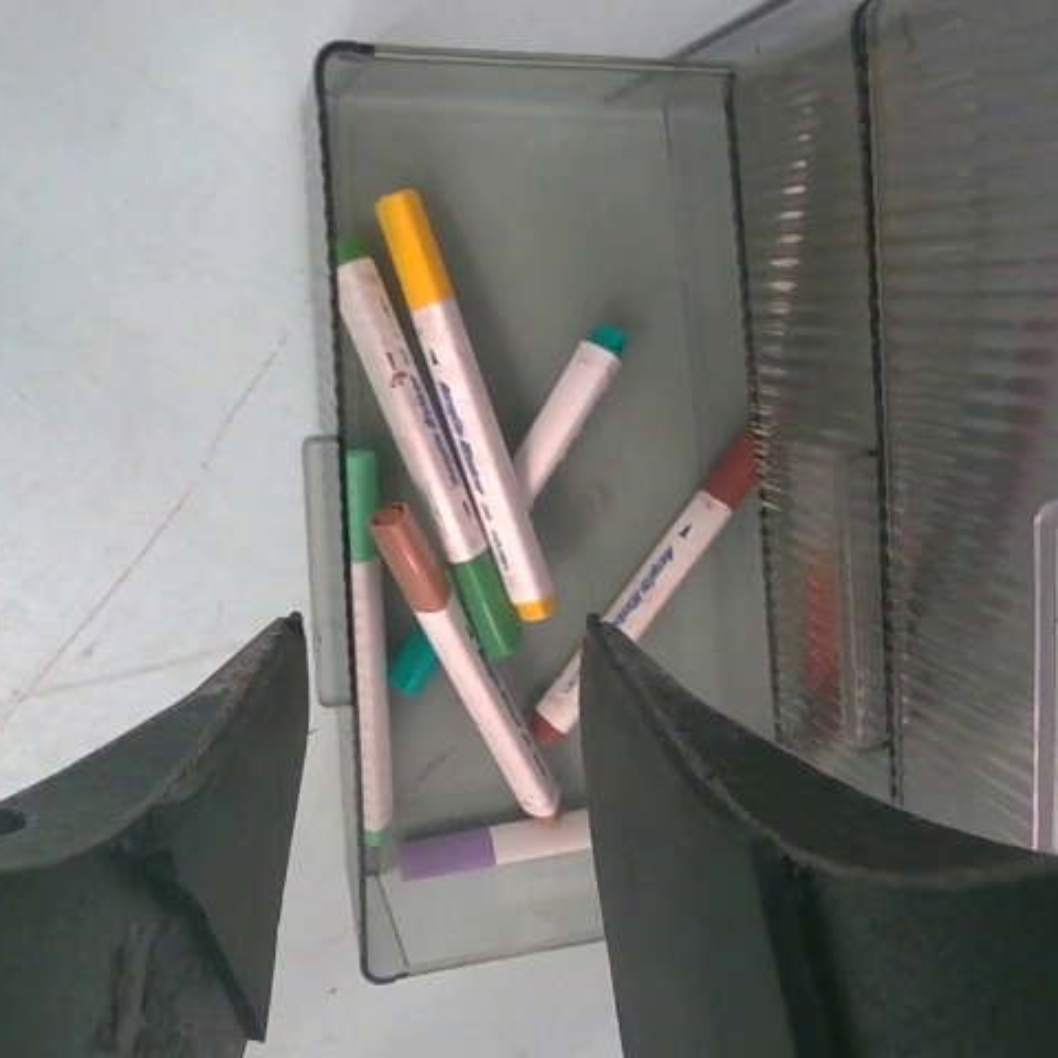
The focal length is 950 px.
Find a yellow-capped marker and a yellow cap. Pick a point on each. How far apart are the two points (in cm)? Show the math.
Yellow-capped marker: at (481, 446), depth ≈ 25.9 cm
Yellow cap: at (402, 210), depth ≈ 24.9 cm
Gap across the image ≈ 6.5 cm
Depth gap = 25.9 − 24.9 = 1.0 cm
Total distance = √(gap across the image² + depth gap²) = √(6.5² + 1.0²) = 6.6 cm
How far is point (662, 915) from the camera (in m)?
0.091
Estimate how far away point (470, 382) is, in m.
0.257
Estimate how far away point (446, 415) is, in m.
0.263
